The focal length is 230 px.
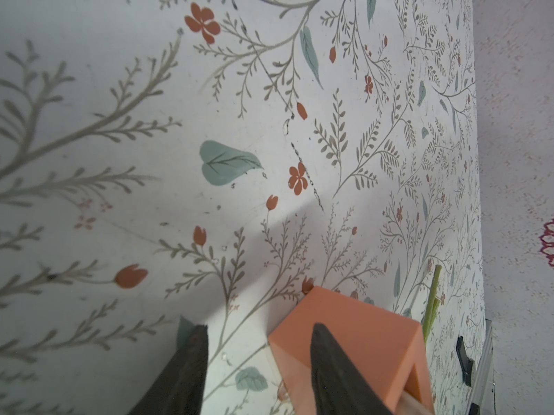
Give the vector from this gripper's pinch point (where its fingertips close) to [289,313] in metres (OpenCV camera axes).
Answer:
(0.011, 0.003, 0.029)

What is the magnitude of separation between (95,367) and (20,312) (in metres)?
0.03

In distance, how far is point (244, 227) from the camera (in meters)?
0.10

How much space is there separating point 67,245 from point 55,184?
1.7 centimetres

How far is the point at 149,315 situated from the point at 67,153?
0.180 ft

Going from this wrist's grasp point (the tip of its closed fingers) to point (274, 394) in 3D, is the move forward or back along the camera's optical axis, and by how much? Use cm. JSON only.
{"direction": "forward", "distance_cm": 2.3}

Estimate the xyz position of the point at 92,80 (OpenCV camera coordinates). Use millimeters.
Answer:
(-56, -36, 68)

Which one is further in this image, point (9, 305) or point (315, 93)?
point (315, 93)

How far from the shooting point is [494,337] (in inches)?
23.42

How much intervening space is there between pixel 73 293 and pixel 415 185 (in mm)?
274

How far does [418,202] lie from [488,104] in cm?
39.2

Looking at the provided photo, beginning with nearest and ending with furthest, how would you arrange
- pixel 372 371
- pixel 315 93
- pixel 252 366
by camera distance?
pixel 372 371 → pixel 252 366 → pixel 315 93

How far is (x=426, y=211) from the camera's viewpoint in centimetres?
27.1

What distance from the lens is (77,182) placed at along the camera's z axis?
0.217 feet

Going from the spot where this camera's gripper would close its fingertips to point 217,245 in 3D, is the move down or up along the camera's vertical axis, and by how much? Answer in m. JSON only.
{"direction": "up", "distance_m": 0.035}

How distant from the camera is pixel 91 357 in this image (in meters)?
0.07

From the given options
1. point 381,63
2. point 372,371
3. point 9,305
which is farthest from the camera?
point 381,63

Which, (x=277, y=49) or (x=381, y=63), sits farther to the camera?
(x=381, y=63)

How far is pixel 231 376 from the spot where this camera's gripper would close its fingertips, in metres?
0.03

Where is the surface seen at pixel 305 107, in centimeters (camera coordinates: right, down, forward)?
(1.5, -5.2, 12.9)

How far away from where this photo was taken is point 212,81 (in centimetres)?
9.3

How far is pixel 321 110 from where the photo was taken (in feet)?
0.45

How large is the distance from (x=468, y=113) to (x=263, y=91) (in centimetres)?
40.5

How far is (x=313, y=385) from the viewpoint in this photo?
3.89 inches

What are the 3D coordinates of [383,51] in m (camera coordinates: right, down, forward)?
(0.084, -0.116, 0.188)

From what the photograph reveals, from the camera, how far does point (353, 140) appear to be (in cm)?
16.1

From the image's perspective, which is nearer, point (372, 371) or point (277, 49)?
point (372, 371)
